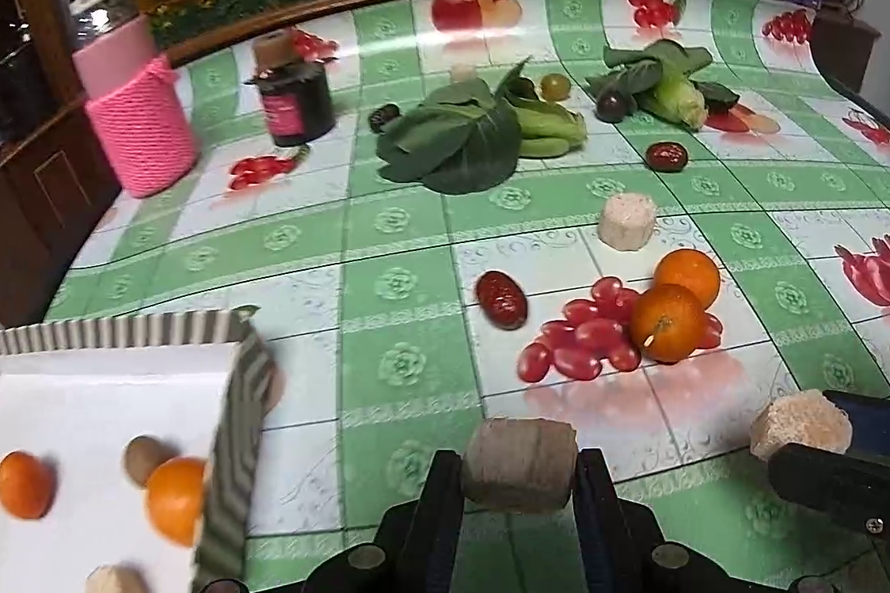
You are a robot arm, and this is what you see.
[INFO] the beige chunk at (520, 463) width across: 25 millimetres
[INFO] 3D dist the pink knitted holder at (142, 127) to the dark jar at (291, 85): 127 millimetres
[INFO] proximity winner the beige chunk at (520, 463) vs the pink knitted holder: The beige chunk
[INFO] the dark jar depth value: 296 millimetres
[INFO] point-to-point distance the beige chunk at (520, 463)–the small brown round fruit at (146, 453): 150 millimetres
